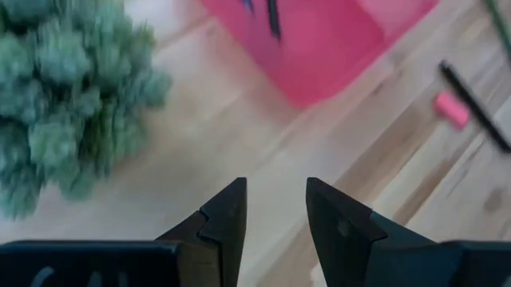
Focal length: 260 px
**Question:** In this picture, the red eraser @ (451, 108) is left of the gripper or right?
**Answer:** My answer: right.

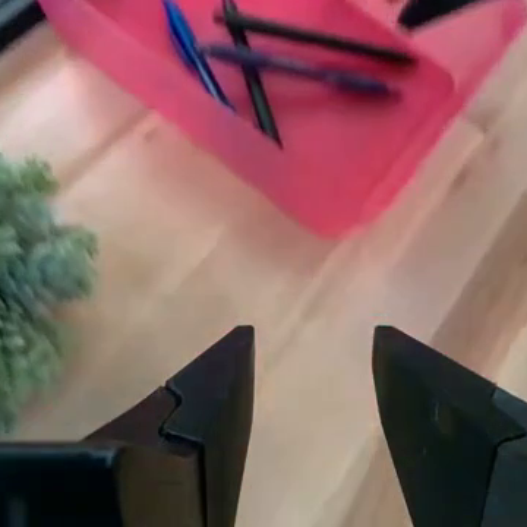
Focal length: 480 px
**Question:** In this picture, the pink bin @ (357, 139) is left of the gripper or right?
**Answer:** My answer: right.

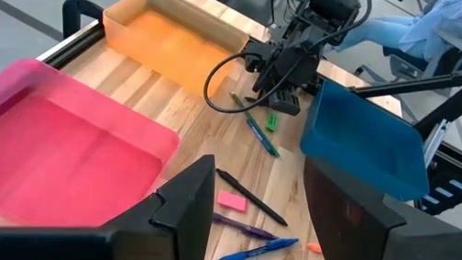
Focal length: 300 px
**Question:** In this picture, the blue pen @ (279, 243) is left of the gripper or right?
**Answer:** My answer: right.

